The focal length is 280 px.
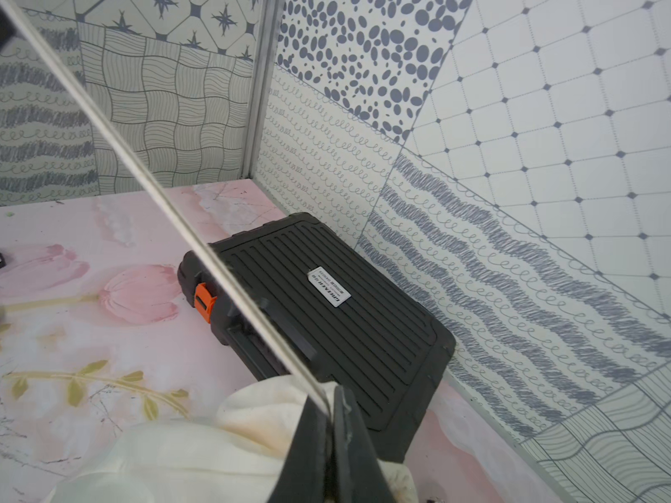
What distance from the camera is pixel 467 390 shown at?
51.5 cm

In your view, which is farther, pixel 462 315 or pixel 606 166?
pixel 462 315

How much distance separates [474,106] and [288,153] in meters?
0.419

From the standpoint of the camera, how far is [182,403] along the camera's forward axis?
0.332 meters

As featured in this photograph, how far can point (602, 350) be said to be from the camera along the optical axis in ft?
1.231

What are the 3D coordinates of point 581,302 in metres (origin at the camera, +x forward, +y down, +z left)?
(0.376, 0.062, -0.318)

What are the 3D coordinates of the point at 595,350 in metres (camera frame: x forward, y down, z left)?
(0.380, 0.121, -0.339)

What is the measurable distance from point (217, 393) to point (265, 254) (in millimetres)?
190

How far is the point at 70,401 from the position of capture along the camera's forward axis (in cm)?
29.5

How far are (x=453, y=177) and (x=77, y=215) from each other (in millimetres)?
630

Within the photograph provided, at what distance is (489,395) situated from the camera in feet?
1.608

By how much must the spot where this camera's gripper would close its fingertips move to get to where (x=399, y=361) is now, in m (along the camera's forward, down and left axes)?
(0.293, 0.091, -0.089)

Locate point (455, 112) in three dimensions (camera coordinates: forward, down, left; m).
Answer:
(0.417, -0.192, -0.176)

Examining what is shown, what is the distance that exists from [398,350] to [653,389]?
30.0 centimetres

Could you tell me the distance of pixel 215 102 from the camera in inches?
24.82

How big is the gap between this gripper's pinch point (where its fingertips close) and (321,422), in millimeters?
19

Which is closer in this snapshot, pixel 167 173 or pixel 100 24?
pixel 100 24

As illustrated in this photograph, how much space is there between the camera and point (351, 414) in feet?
0.263

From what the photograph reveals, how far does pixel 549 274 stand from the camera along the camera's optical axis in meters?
0.390

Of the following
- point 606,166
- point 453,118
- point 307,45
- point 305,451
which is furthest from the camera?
point 307,45

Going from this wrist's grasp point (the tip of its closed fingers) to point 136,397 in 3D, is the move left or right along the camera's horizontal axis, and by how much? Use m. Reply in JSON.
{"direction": "left", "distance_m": 0.227}

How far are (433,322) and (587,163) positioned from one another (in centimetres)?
28.0

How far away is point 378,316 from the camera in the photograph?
43.9 cm

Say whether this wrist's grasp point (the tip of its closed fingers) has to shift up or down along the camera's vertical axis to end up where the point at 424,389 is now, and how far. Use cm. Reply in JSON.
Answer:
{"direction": "down", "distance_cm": 11.8}

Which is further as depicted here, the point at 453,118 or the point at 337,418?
the point at 453,118

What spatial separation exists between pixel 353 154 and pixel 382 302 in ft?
0.898

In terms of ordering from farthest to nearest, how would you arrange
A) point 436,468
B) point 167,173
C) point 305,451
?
point 167,173 → point 436,468 → point 305,451
